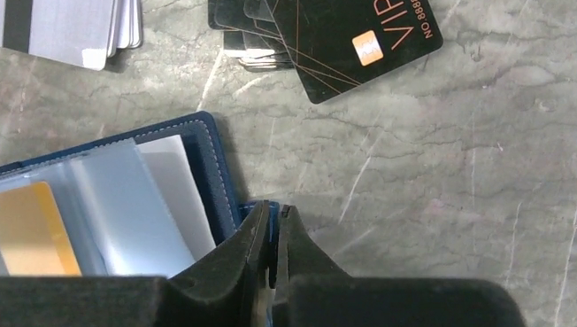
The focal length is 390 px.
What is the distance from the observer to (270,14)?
0.148 m

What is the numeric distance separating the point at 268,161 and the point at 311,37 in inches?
2.16

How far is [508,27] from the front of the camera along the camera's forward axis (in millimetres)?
147

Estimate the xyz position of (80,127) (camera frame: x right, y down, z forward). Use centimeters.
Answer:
(-9.6, -1.7, 17.8)

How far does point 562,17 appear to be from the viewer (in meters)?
0.143

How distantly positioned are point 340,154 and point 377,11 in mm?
58

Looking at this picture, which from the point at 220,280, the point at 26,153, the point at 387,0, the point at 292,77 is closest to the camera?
the point at 220,280

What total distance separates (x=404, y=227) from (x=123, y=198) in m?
0.124

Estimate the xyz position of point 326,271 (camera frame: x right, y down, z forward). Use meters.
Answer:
(0.008, 0.023, 0.083)

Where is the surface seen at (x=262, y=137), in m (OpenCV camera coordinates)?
(-0.011, -0.011, 0.167)

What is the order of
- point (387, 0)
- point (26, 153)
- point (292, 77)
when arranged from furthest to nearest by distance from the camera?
point (26, 153)
point (292, 77)
point (387, 0)

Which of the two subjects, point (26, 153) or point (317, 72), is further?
point (26, 153)

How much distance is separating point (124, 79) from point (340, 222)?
11.5 centimetres

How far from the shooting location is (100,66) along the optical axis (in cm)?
16.2

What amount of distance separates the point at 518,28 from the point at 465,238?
8.7cm

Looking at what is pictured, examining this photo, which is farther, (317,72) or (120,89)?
(120,89)

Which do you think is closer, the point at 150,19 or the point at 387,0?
the point at 387,0

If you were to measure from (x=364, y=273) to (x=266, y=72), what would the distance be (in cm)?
9.8

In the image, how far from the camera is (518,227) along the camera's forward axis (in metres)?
0.159

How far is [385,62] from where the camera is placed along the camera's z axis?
144 millimetres

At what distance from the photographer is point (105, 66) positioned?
17.1 cm

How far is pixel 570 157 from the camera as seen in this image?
152 mm

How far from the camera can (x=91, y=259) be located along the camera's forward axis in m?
0.177
